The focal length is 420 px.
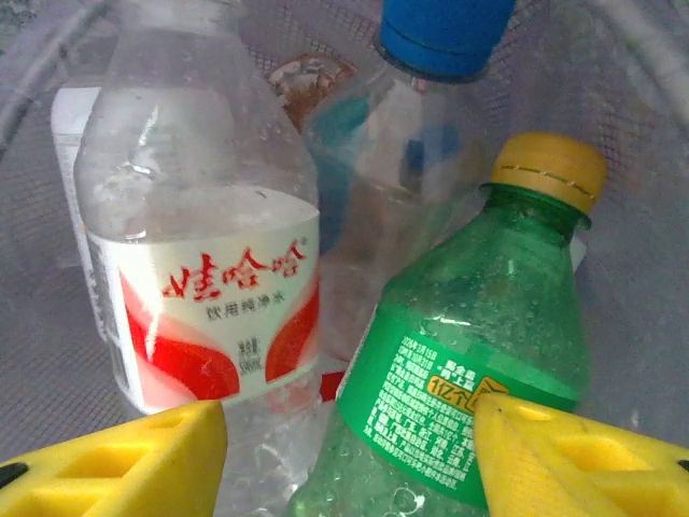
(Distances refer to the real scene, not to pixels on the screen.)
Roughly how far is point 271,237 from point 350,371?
0.04 metres

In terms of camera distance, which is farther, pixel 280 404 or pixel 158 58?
pixel 280 404

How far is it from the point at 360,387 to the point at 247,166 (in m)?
0.07

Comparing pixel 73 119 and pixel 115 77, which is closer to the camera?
pixel 115 77

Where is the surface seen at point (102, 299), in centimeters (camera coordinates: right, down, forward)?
(-6.6, 1.1, 11.4)

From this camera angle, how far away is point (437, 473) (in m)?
0.10

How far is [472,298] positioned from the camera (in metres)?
0.10

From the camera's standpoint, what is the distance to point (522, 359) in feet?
0.32

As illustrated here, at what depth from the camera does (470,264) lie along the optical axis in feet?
0.36

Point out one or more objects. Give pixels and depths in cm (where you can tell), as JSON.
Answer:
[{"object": "green bottle", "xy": [474, 357], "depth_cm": 9.7}, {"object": "clear bottle", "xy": [206, 270]}, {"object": "blue-capped bottle", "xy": [441, 32], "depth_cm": 9.6}]

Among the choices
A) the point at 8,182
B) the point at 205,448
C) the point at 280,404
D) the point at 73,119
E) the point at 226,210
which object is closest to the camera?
the point at 205,448

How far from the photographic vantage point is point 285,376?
0.12 m

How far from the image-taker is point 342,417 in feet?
0.38

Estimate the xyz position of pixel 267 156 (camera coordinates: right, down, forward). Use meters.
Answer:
(-0.020, -0.027, 0.110)

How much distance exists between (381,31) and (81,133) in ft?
0.36

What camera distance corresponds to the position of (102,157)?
103 millimetres

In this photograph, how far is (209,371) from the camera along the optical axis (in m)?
0.11

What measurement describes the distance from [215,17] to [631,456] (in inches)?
5.04
